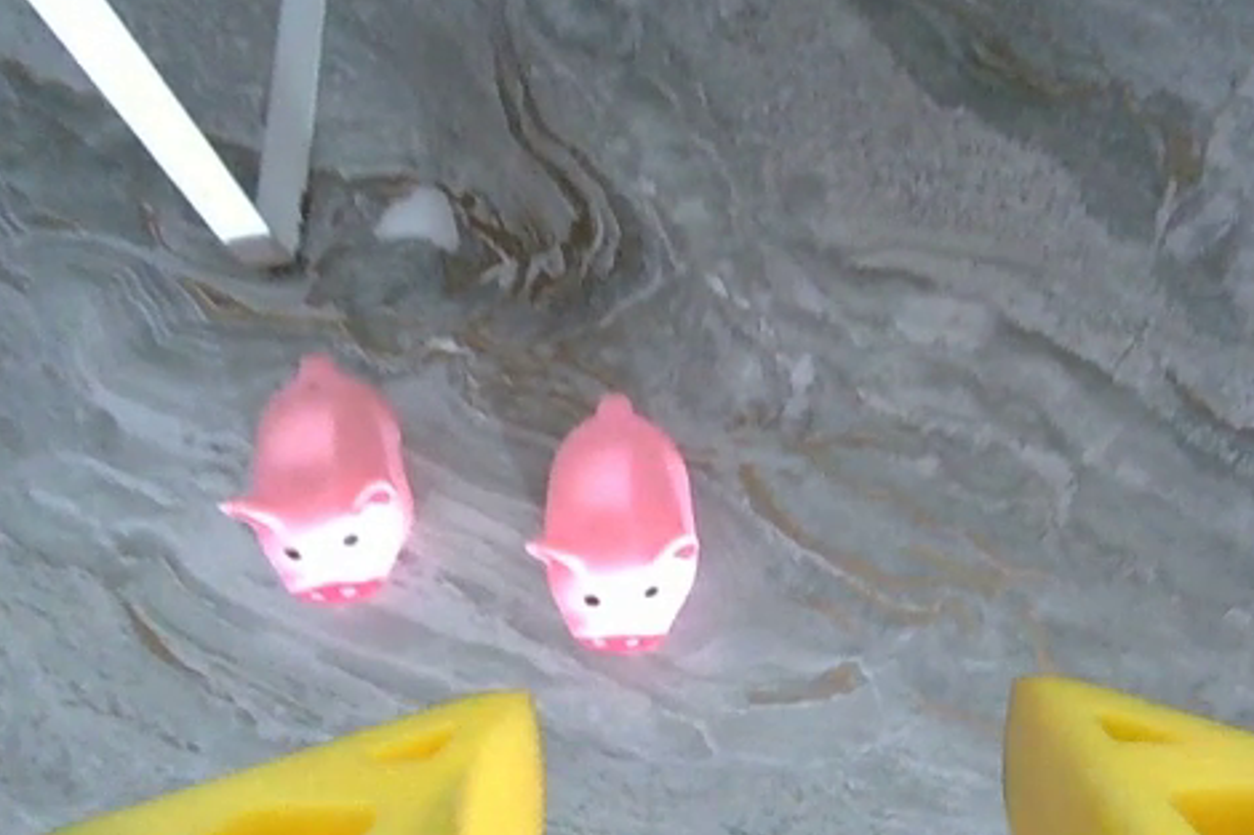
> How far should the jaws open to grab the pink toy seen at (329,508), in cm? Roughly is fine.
around 3 centimeters
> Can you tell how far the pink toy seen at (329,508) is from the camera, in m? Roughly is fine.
around 0.20 meters
